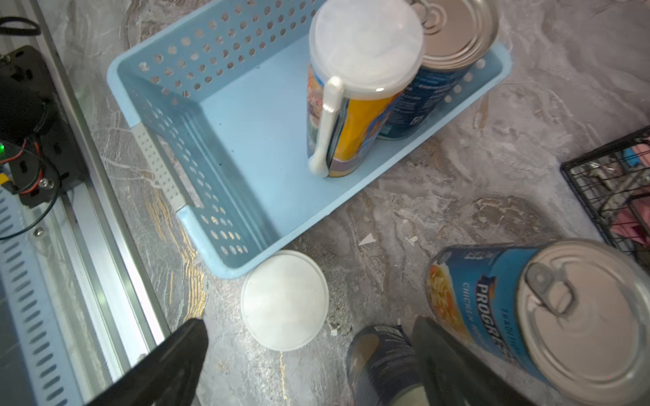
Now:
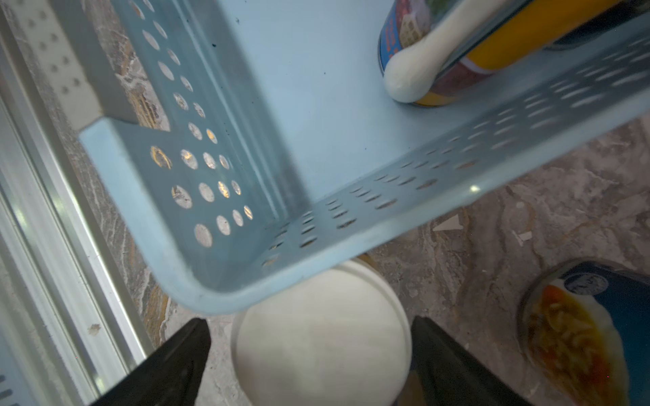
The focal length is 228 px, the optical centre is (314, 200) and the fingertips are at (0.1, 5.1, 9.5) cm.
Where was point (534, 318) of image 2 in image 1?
[429, 288]
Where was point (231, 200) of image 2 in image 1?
[235, 240]
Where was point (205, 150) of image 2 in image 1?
[220, 216]
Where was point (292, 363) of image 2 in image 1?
[271, 303]
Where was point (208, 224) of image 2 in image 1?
[225, 247]
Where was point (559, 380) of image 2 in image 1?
[445, 320]
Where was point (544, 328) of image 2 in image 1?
[432, 291]
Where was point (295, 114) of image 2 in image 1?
[268, 192]
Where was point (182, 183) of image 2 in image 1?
[214, 230]
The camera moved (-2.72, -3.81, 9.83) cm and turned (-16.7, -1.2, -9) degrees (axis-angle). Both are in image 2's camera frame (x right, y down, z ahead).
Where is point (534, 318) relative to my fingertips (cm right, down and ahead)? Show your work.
Match in image 1: (429, 288)
Lens distortion: small
Corrected for the turn = (429, 288) rotated by (16.7, 1.2, 9) degrees = (417, 234)
Shift in x = 417 - 534 = -117 px
Pixels from centre = 417 - 314 = 103 px
Depth = (focal length * move right - pixels from centre * move ahead) / shift = (228 * (-2.72) - 103 * 9.83) / (-117) = (-620.16 - 1012.49) / (-117) = -1632.65 / (-117) = 14.0 cm
Right of the camera ≈ 13.6 cm
Down from the camera ≈ 6.7 cm
From the fingertips = (right, down, depth) - fingertips = (13.6, 6.7, 14.0) - (0.1, 5.1, 9.5) = (13.5, 1.6, 4.5) cm
Between the fingers? no
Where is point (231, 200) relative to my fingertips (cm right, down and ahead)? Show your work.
Match in image 1: (235, 240)
Lens distortion: small, but non-square pixels can throw off triangulation
Estimated depth ≈ 10.8 cm
Right of the camera = (x - centre x) * depth / focal length = (231 - 314) * 10.8 / 228 = -3.9 cm
Down from the camera = (y - centre y) * depth / focal length = (200 - 200) * 10.8 / 228 = 0.0 cm
From the fingertips = (right, down, depth) - fingertips = (-3.9, 0.0, 10.8) - (0.1, 5.1, 9.5) = (-4.0, -5.1, 1.3) cm
Between the fingers? no
